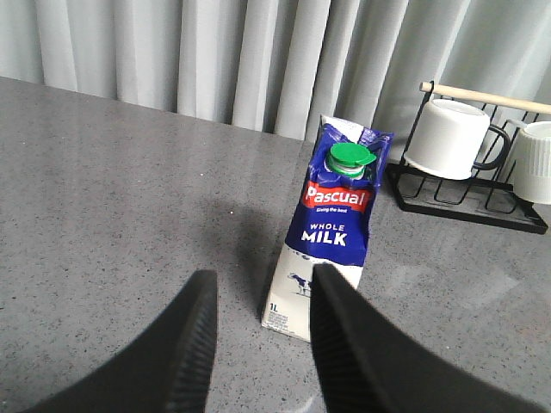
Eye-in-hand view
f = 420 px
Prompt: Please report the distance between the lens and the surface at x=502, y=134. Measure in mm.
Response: 570 millimeters

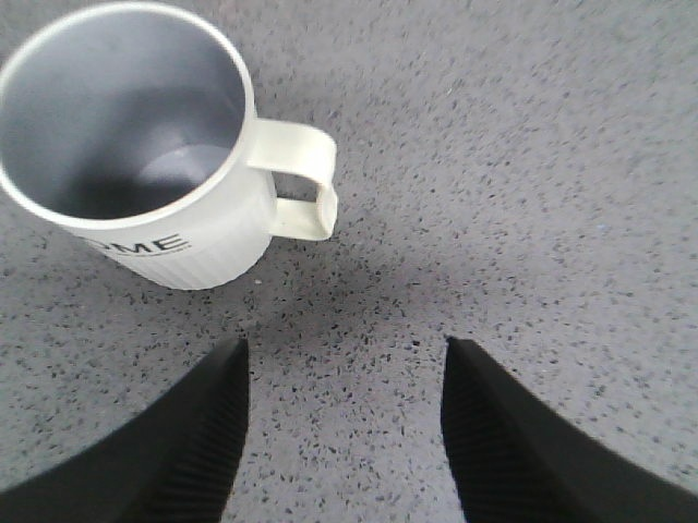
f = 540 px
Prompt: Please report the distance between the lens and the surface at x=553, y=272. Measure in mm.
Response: 253 millimeters

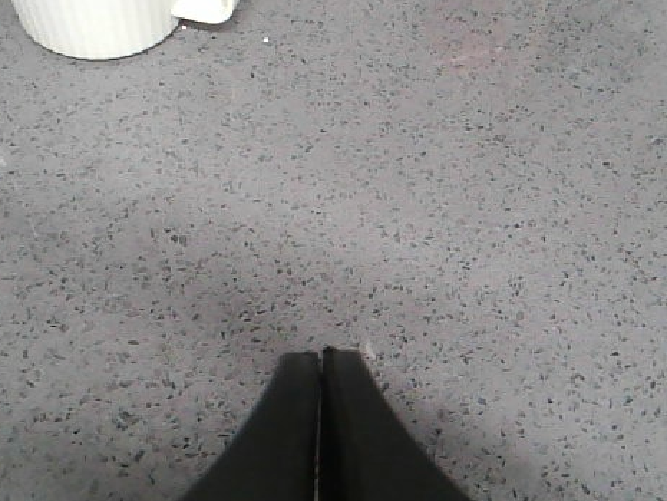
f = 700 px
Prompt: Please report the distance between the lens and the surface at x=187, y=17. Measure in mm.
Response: 332 millimeters

